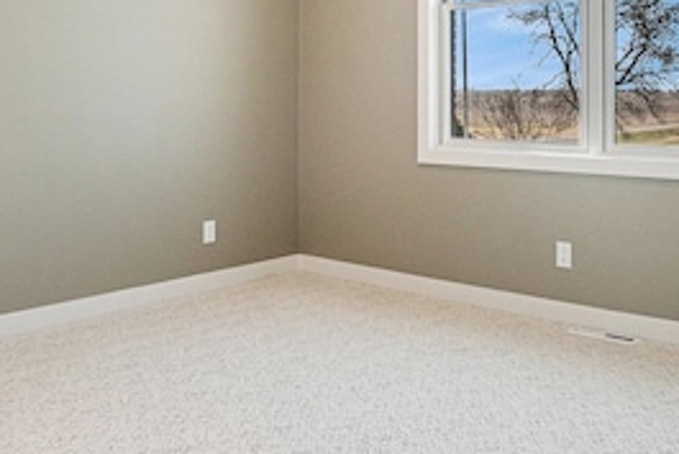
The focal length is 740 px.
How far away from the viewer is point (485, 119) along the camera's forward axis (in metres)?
4.24

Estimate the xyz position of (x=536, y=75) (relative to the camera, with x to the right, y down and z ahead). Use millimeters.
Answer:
(1105, -849, 3972)

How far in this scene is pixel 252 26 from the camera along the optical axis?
15.4ft

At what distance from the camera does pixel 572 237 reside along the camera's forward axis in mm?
3779

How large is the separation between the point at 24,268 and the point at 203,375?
4.12 feet

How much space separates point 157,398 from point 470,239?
1.96m

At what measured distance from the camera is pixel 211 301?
14.4ft

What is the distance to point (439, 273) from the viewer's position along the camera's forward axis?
439 centimetres

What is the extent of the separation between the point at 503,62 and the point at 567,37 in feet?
1.43

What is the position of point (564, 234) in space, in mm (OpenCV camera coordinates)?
(1176, 26, 3807)

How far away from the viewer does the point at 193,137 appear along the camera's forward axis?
4.49m

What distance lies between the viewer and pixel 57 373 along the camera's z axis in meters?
3.31

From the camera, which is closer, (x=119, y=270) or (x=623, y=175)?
(x=623, y=175)

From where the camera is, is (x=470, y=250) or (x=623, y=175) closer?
(x=623, y=175)

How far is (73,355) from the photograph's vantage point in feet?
11.6

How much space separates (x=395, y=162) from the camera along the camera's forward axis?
4.52 m

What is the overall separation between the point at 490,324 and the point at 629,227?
86 centimetres

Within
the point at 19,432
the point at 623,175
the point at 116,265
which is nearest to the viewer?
the point at 19,432

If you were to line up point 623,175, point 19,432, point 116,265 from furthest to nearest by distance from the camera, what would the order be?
point 116,265 → point 623,175 → point 19,432

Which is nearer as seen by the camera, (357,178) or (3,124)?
(3,124)

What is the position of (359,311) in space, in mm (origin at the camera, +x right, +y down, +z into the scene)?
(126, 430, 4136)

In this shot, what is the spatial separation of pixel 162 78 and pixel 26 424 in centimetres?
213

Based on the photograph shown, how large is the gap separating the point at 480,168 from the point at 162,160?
1825mm
